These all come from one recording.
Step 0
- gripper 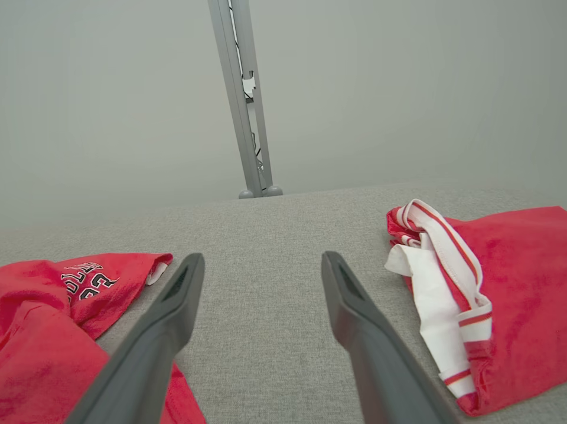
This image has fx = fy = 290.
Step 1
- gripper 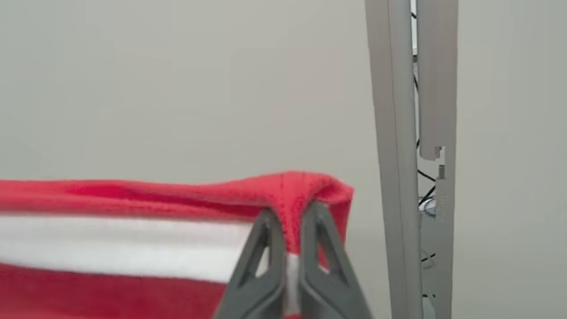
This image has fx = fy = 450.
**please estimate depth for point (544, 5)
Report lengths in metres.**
around 0.335m

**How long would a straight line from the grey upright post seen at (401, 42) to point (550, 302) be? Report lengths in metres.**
around 0.298m

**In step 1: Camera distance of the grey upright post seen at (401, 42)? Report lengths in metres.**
around 0.389m

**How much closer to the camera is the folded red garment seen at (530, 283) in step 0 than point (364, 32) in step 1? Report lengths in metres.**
0.161m

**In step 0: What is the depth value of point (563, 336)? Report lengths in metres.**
around 0.198m

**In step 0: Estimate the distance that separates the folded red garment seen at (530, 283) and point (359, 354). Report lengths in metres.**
around 0.227m

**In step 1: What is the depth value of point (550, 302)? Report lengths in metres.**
around 0.441m

